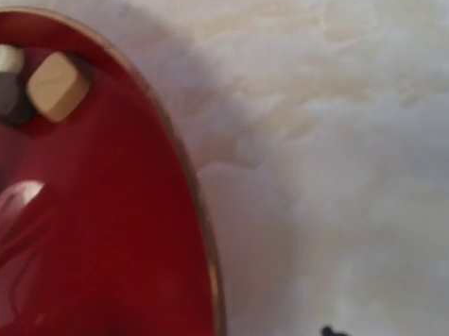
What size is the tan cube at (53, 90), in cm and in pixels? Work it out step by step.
Actual size ≈ 2.6 cm
Edge pixels: (37, 110), (75, 66)
Apparent size = √((75 − 37)² + (110 − 66)²) = 58 px
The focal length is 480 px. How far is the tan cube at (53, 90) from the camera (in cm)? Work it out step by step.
Distance from the camera = focal length × actual size ÷ apparent size = 480 × 2.6 ÷ 58 = 21.5 cm
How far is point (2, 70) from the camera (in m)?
0.23
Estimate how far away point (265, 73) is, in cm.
17.8
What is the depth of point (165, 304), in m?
0.16
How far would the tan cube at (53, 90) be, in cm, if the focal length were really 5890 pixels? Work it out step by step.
Distance from the camera = focal length × actual size ÷ apparent size = 5890 × 2.6 ÷ 58 = 264.0 cm
